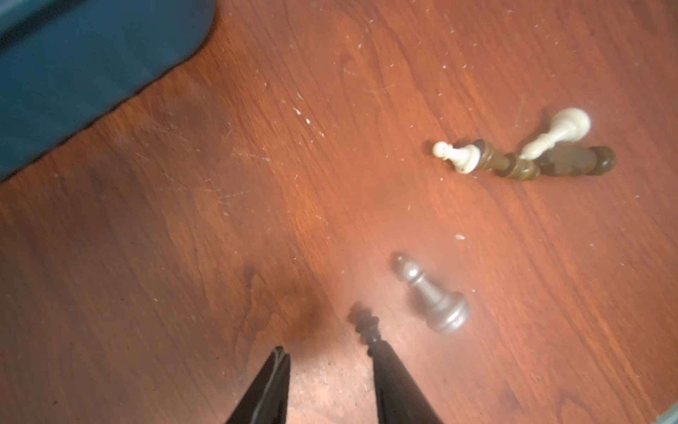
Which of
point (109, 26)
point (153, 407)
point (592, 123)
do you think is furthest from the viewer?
point (592, 123)

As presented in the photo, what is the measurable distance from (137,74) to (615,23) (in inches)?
12.09

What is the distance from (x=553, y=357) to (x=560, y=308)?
1.13 inches

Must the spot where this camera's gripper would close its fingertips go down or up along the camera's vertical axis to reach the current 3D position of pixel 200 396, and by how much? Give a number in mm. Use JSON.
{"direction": "down", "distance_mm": 47}

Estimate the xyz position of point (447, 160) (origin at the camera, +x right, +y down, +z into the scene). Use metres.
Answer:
(0.071, -0.032, 0.149)

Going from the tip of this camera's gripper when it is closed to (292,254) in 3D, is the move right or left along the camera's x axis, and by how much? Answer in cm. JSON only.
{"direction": "left", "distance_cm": 2.5}

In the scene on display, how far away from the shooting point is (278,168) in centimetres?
14.3

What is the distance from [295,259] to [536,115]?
178 mm

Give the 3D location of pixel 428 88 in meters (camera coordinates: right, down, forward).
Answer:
(0.060, -0.076, 0.151)

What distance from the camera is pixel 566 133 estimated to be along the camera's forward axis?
0.144 meters

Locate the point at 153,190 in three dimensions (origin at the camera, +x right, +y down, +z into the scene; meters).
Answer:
(-0.106, -0.013, 0.139)

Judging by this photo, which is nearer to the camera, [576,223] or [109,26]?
[109,26]

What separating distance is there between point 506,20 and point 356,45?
103 millimetres

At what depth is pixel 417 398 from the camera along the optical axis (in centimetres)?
6.4

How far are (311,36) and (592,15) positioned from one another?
0.192 m

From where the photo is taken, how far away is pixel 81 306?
13.4 centimetres

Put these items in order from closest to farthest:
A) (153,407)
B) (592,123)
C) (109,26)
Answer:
(109,26), (153,407), (592,123)

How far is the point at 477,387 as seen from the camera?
0.470ft

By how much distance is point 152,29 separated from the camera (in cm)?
12.1

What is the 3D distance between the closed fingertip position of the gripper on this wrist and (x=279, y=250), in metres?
0.064

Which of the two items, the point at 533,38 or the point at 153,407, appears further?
the point at 533,38

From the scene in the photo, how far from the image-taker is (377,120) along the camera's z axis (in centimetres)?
14.8

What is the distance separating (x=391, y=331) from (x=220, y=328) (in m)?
0.100

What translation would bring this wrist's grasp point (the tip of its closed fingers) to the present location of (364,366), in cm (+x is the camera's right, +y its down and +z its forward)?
(1.7, 3.3, 4.4)

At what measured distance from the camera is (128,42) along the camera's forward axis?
0.117m

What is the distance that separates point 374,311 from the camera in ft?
0.464
